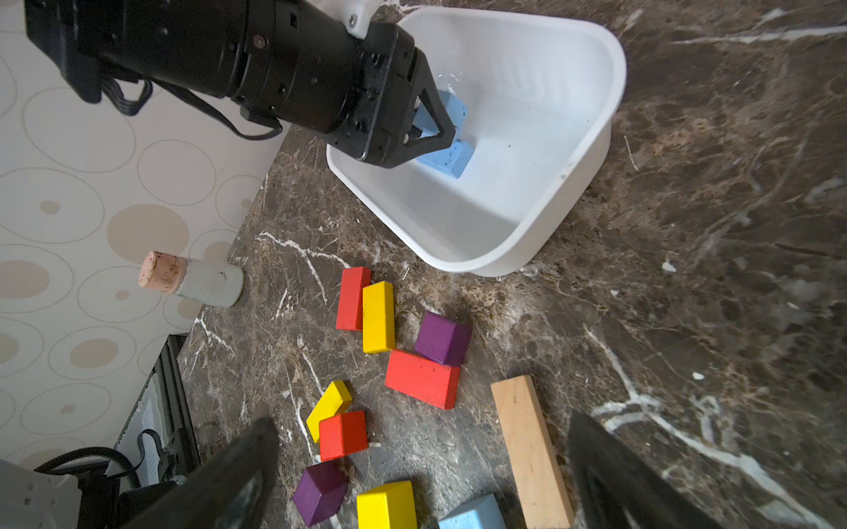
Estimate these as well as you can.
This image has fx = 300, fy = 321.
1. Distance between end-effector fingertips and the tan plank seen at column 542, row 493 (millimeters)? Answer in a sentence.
The gap between the jaw tips and the tan plank seen at column 542, row 493 is about 126 millimeters.
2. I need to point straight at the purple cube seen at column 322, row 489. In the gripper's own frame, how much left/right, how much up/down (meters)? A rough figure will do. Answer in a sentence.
In the gripper frame, pointing the fingers straight at the purple cube seen at column 322, row 489 calls for a shift of 0.08 meters left and 0.18 meters down.
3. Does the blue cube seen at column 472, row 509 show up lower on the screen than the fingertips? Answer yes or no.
Yes.
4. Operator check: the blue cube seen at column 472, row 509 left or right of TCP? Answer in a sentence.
Horizontally, the blue cube seen at column 472, row 509 is offset from the gripper to the right.
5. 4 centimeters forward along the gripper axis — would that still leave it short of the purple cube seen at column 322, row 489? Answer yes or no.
yes
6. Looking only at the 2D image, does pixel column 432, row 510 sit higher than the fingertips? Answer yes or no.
No.
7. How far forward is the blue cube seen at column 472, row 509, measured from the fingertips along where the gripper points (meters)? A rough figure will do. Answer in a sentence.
The approach depth from the fingertips to the blue cube seen at column 472, row 509 is about 0.03 meters.
